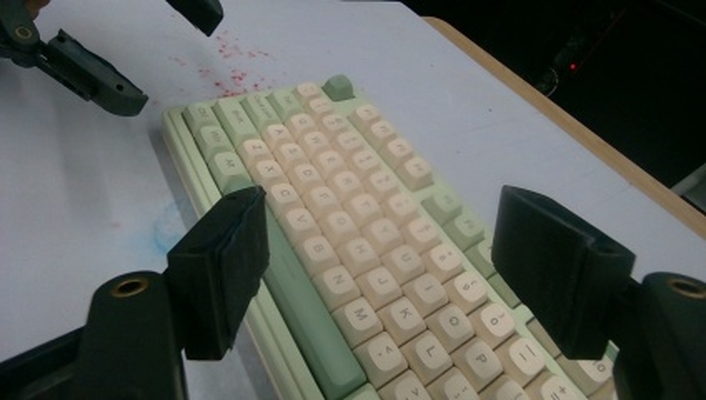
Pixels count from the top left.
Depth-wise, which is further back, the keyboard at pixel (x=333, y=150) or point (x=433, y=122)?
Point (x=433, y=122) lies farther out.

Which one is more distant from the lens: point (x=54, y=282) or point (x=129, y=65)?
The farther one is point (x=129, y=65).

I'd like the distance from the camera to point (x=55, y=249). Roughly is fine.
I'd estimate 0.17 m.

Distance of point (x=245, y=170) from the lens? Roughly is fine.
Estimated at 0.20 m.

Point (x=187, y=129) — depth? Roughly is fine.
Roughly 0.22 m from the viewpoint.

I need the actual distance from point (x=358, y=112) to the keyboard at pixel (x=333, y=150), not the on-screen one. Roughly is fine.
It comes to 0.04 m.

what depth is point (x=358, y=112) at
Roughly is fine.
Its depth is about 0.25 m.

